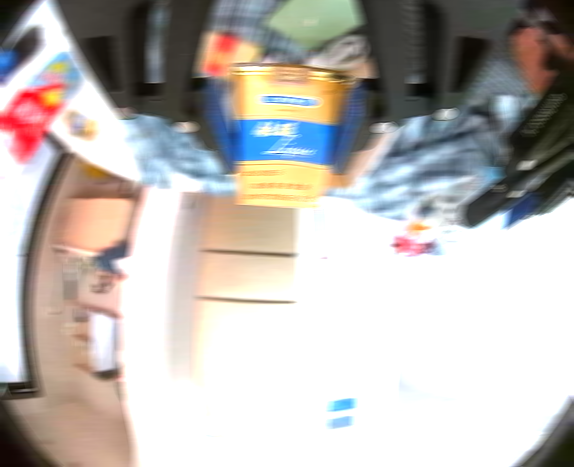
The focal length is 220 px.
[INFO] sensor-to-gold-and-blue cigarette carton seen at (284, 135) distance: 10.3 cm
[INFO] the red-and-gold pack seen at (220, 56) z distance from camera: 19.0 cm
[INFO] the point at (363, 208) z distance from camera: 55.5 cm
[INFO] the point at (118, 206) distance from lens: 116.1 cm
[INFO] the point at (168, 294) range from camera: 118.4 cm
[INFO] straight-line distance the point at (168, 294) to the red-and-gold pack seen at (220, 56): 134.1 cm
